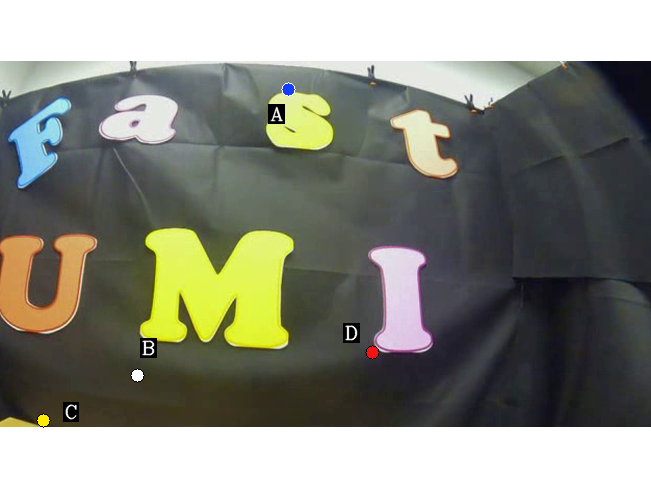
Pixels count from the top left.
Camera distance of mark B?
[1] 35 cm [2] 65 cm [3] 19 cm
2
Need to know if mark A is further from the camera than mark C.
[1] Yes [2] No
1
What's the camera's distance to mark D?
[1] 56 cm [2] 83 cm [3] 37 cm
2
